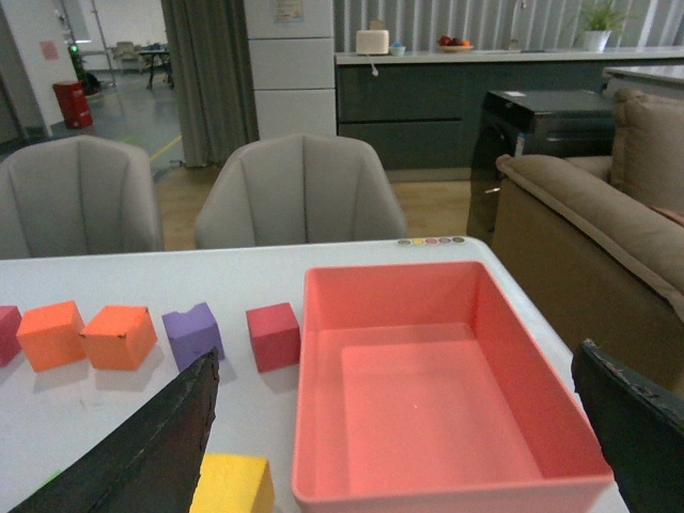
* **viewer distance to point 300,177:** 39.7 inches
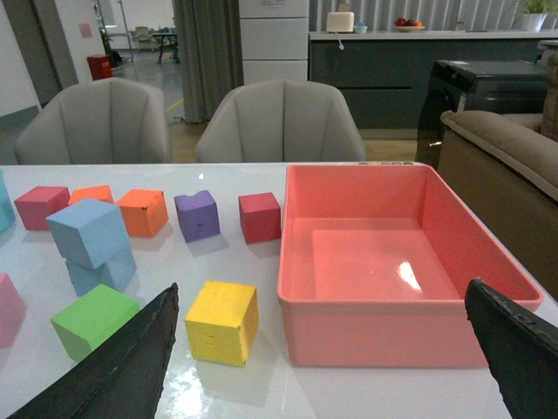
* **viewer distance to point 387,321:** 12.8 inches
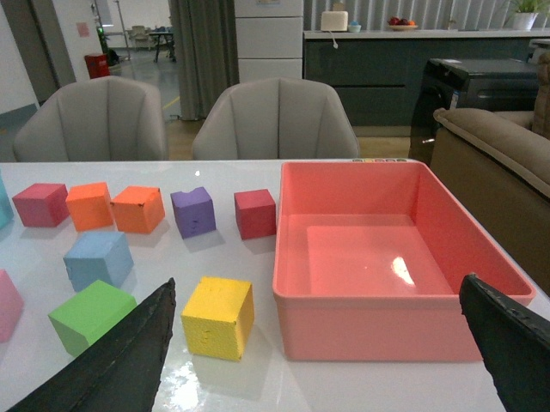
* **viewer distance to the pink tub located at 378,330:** 13.3 inches
